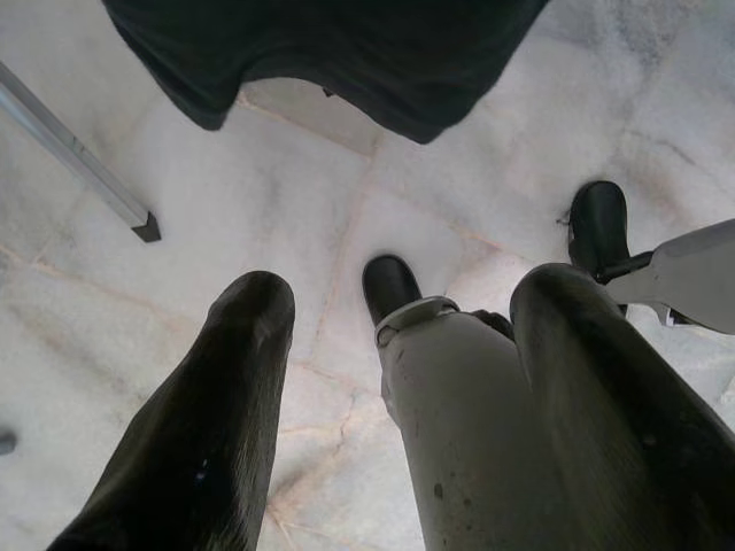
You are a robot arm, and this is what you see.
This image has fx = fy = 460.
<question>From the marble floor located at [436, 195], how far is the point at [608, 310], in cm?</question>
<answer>Approx. 50.8 cm.</answer>
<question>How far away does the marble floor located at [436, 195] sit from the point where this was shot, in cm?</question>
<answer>Approx. 57.4 cm.</answer>
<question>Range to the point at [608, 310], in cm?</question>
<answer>Approx. 7.9 cm.</answer>
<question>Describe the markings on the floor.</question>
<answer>The floor is pale with cloudy grey patches and thin orange-brown veins.</answer>
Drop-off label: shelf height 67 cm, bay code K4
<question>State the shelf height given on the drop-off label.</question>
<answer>67 cm</answer>
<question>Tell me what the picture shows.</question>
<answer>A view straight down at a pale marble-look floor, with two dark gripper fingers, white leg-like parts ending in black feet, a dark shape at the top and a metal leg on the left.</answer>
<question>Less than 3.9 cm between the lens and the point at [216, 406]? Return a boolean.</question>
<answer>False</answer>
